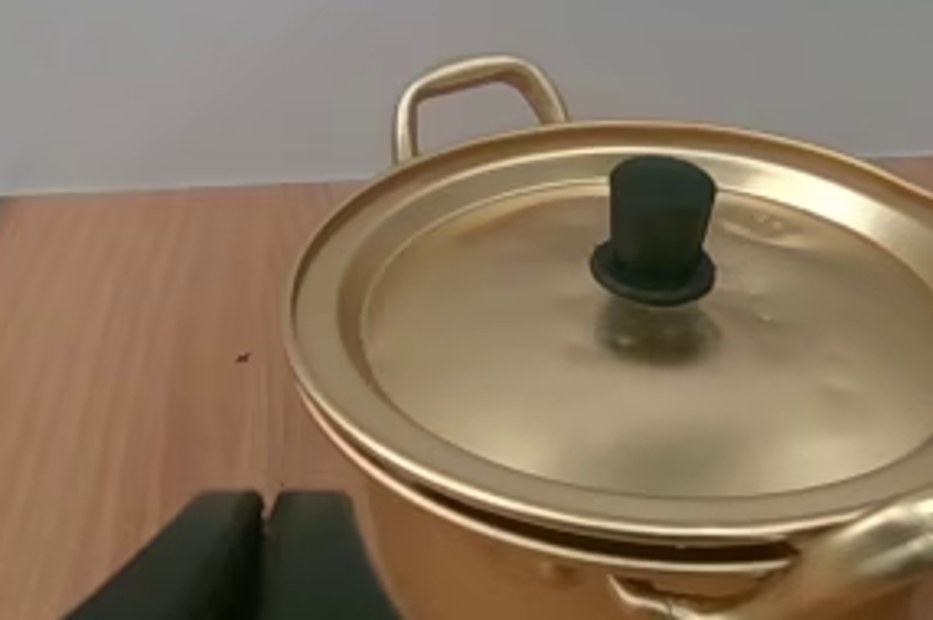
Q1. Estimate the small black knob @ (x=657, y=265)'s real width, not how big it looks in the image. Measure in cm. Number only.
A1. 2.0

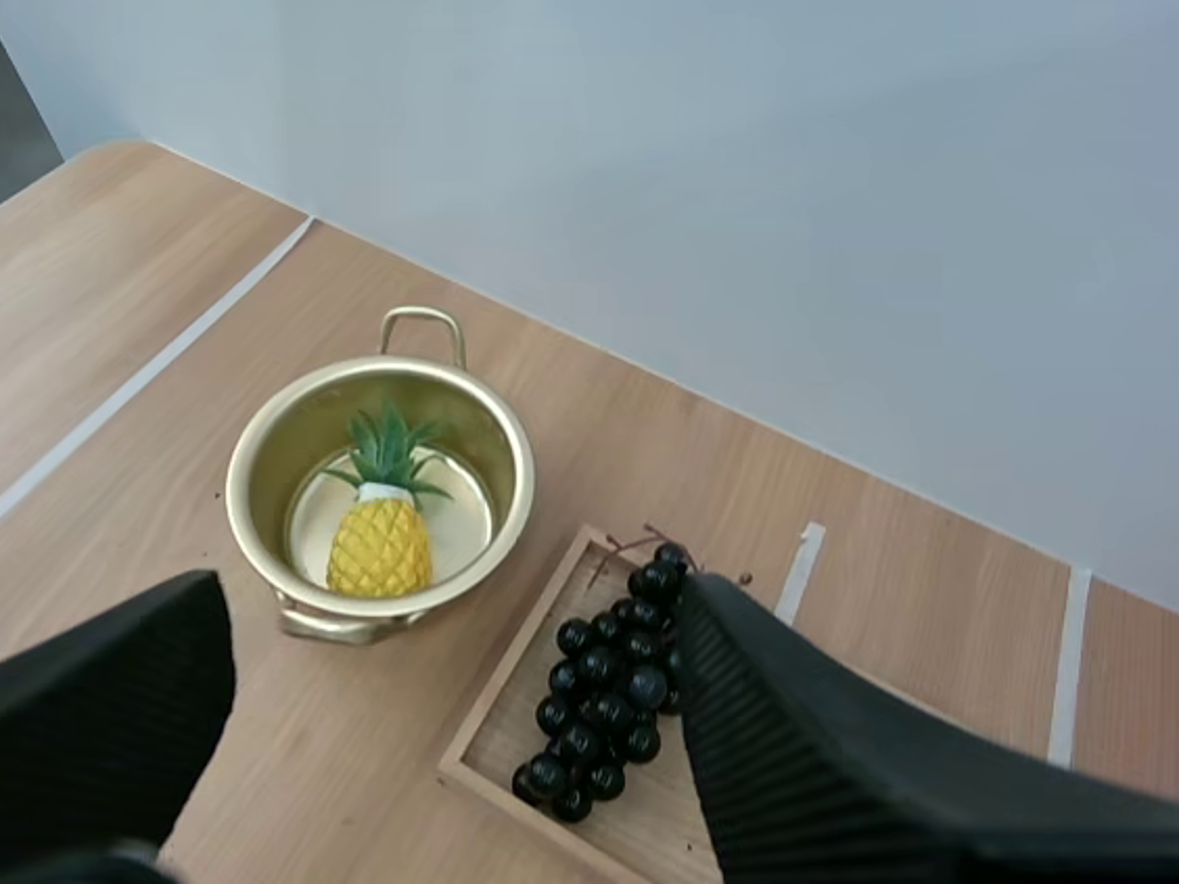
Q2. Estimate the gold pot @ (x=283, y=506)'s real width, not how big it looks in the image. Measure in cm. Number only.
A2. 16.4

